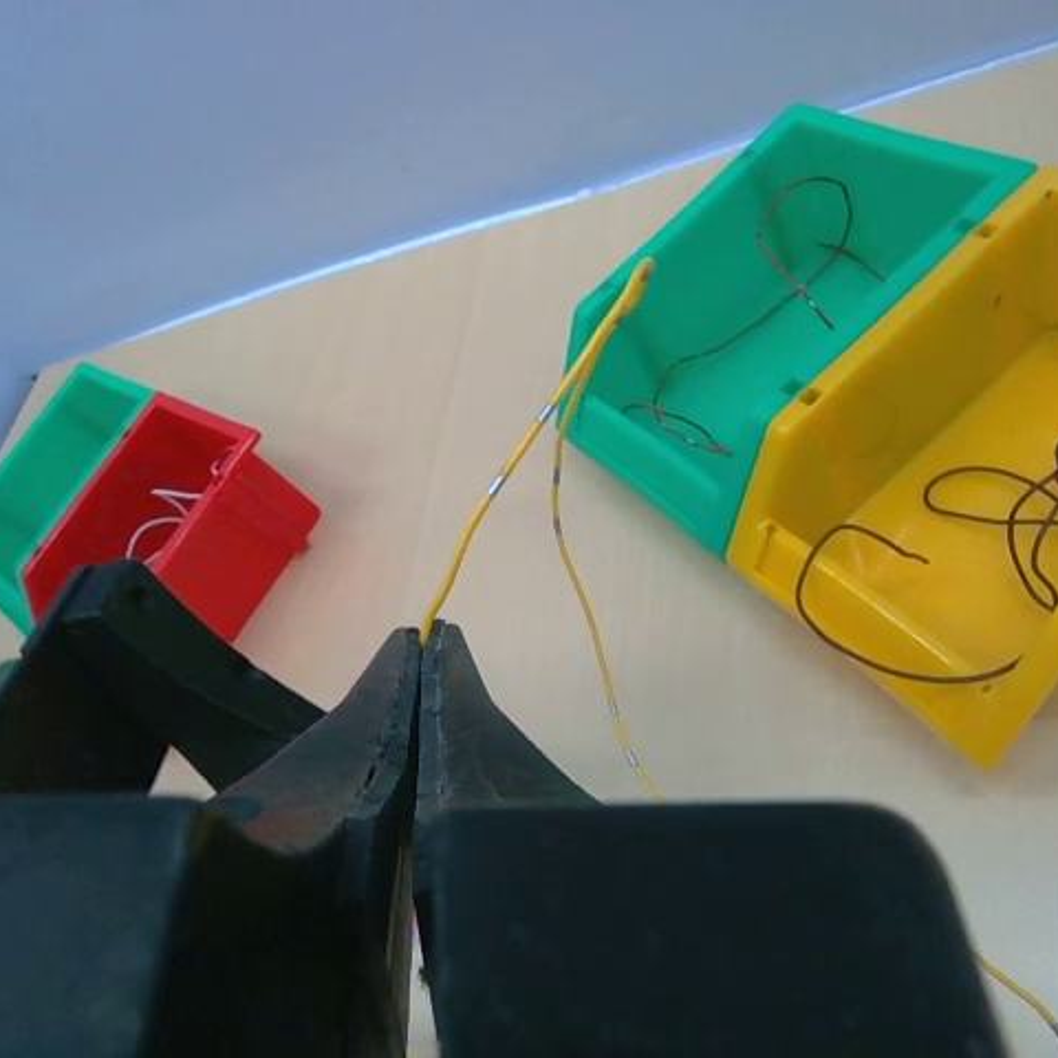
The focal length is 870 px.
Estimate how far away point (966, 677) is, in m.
0.27
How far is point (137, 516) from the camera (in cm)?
55.6
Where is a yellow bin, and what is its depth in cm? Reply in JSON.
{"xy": [1019, 347], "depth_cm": 35.5}
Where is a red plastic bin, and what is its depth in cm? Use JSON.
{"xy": [221, 552], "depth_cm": 48.3}
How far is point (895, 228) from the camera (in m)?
0.39
